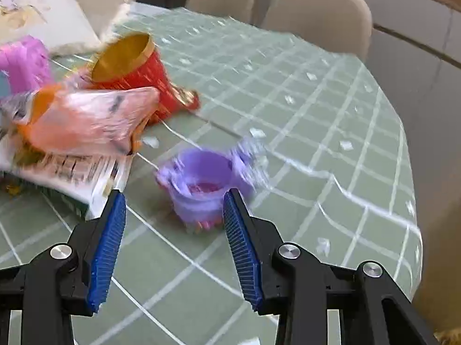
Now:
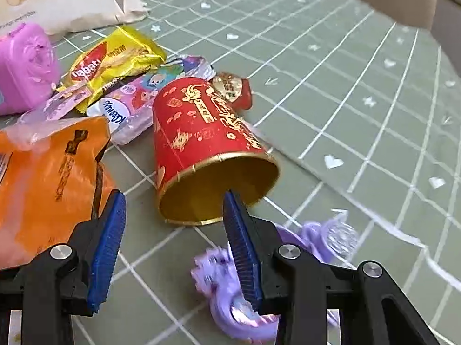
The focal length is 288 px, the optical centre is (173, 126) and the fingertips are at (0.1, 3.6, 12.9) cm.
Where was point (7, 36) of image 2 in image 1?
[19, 44]
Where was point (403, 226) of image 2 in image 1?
[315, 168]
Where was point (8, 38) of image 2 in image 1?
[20, 45]
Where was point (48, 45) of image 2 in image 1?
[46, 57]
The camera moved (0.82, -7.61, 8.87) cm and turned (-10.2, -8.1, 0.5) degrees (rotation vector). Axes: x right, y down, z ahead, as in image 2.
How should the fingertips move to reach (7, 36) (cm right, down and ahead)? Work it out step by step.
In image 1: (19, 44)
Lens distortion: large, but it mostly cancels out here
Without the rotation = (19, 44) rotated by (10.2, 8.1, -0.5) degrees = (59, -6)
Disparity in x = 59 - 7 = 52 px
Pixels from centre = 59 - 173 = -114 px
Depth = (focal length * move right - pixels from centre * move ahead) / disparity = (288 * 0.82 - (-114) * 8.87) / 52 = (236.16 - (-1011.18)) / 52 = 1247.34 / 52 = 24.0 cm
Right of the camera ~ -16.4 cm
Down from the camera ~ -8.9 cm
Offset = (right, down, depth) - fingertips = (-16.4, -8.9, 24.0) - (0.1, 3.6, 12.9) = (-16.5, -12.5, 11.1) cm
Between the fingers? no
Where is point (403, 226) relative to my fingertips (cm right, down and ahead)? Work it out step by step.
In image 1: (315, 168)
Lens distortion: too large to triangulate
Depth ~ 14.9 cm
Right of the camera ~ 16.6 cm
Down from the camera ~ 7.3 cm
Offset = (right, down, depth) - fingertips = (16.6, 7.3, 14.9) - (0.1, 3.6, 12.9) = (16.5, 3.7, 2.0) cm
Between the fingers? no
